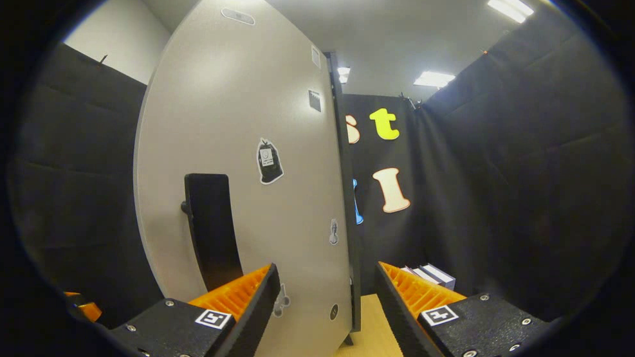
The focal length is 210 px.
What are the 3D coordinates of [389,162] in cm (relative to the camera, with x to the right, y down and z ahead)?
(41.5, -10.4, 112.9)

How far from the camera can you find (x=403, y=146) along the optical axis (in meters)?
1.163

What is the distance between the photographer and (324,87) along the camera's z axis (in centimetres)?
38.4

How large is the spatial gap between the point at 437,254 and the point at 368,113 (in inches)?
41.09

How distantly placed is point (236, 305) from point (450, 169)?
3.719 feet

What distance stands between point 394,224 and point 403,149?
509mm

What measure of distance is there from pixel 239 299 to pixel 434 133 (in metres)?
1.268

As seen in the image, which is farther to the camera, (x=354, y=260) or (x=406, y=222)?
(x=406, y=222)

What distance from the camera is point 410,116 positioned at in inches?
48.74

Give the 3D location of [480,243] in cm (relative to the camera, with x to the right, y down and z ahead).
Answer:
(74.6, 34.7, 67.7)

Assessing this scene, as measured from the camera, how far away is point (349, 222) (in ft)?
1.304

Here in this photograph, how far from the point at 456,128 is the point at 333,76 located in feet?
2.759

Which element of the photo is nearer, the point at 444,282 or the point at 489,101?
the point at 444,282

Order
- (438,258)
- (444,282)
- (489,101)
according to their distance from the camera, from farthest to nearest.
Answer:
(438,258), (489,101), (444,282)

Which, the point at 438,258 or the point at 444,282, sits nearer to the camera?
the point at 444,282

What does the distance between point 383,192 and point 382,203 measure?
0.225 feet

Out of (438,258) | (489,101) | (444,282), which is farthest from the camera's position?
(438,258)

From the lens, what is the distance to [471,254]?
708mm

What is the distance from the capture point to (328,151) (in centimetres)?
36.5

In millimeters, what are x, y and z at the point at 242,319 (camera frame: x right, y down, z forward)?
(-34, 72, 67)

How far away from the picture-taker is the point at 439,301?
0.072m

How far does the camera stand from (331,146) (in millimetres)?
381

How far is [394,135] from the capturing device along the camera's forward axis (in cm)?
118.6
